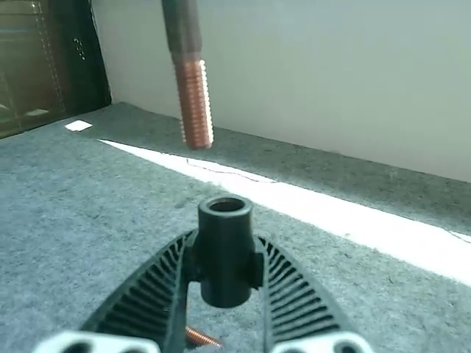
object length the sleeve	40 millimeters
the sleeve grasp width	21 millimeters
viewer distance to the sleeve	110 millimeters
